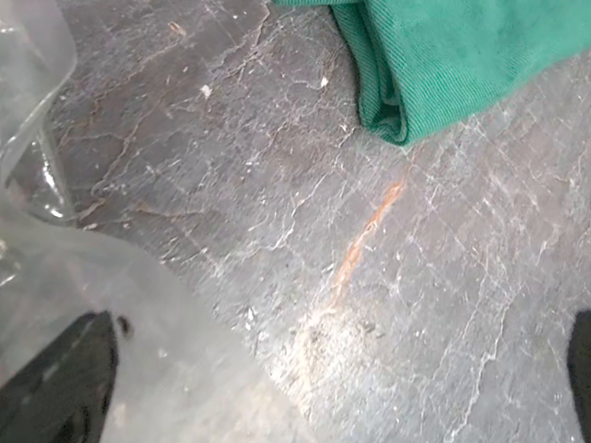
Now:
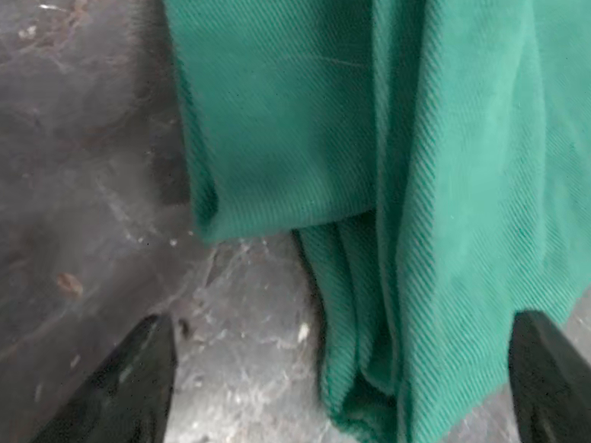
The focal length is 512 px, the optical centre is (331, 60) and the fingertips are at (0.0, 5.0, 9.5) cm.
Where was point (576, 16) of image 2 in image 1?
out of view
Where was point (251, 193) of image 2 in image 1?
out of view
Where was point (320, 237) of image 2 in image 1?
[348, 16]
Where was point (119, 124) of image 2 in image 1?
out of view
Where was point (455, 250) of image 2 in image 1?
[412, 8]
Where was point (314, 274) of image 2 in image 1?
[347, 41]
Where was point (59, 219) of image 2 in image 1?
out of view
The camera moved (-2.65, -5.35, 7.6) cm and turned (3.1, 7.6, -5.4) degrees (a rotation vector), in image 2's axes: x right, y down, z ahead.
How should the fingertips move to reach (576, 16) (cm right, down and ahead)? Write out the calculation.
Match in image 1: out of view, so can't triangulate
Estimated depth ~ 23.3 cm
Right of the camera = (x - centre x) * depth / focal length = (576 - 331) * 23.3 / 512 = 11.1 cm
Down from the camera = (y - centre y) * depth / focal length = (16 - 60) * 23.3 / 512 = -2.0 cm
Offset = (right, down, depth) - fingertips = (11.1, -2.0, 23.3) - (0.0, 5.0, 9.5) = (11.1, -7.0, 13.8) cm
Between the fingers? no
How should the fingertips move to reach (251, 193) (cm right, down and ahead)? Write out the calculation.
Match in image 1: out of view, so can't triangulate
Estimated depth ~ 12.9 cm
Right of the camera ~ -2.0 cm
Down from the camera ~ 3.1 cm
Offset = (right, down, depth) - fingertips = (-2.0, 3.1, 12.9) - (0.0, 5.0, 9.5) = (-2.0, -1.9, 3.4) cm
Between the fingers? no
